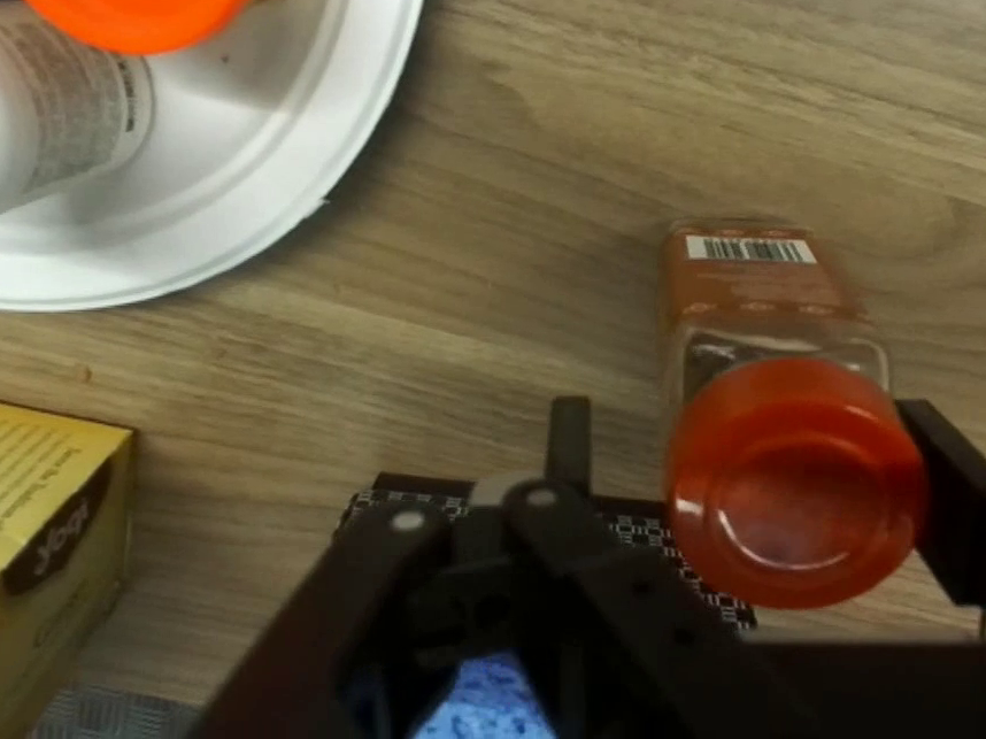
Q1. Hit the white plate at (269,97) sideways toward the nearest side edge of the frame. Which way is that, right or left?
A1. Left

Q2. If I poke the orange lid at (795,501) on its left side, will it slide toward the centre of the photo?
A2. No

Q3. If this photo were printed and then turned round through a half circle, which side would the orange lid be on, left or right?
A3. Left

